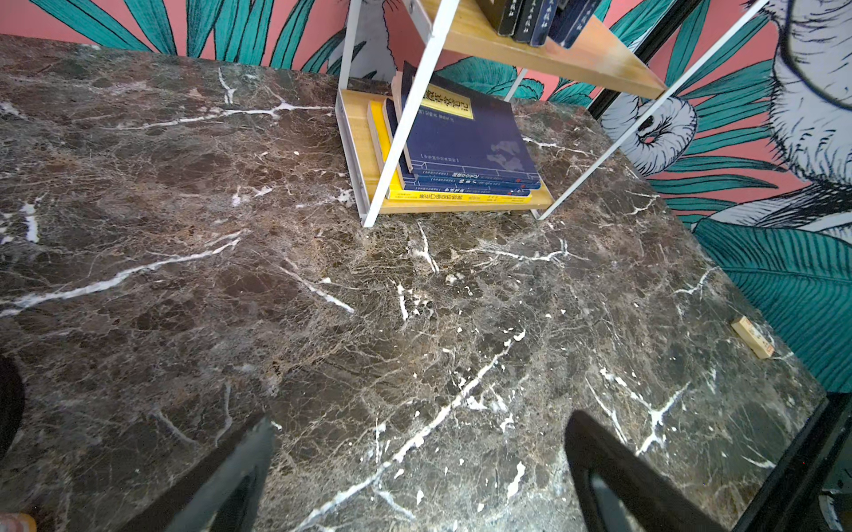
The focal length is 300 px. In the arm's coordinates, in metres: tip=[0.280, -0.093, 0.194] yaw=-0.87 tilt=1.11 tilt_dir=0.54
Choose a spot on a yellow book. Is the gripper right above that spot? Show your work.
Yellow book: pixel (460, 197)
Spot straight below the gripper: (342, 465)
Error right in the picture ~ 0.106 m
Error up in the picture ~ 0.262 m
Picture right, in the arm's axes = (cos(yaw), sin(yaw)) = (cos(-0.87), sin(-0.87)) = (0.645, -0.764)
Picture up, in the arm's axes = (-sin(yaw), cos(yaw)) = (0.764, 0.645)
Move = error right * picture right + error up * picture up = 0.106 * (0.645, -0.764) + 0.262 * (0.764, 0.645) = (0.269, 0.088) m
Goal = tip + move = (0.280, -0.093) + (0.269, 0.088) = (0.549, -0.005) m
Length of the move = sqrt(0.269**2 + 0.088**2) = 0.283 m
Lined up (within 0.02 m)? 0.283 >= 0.02, so no
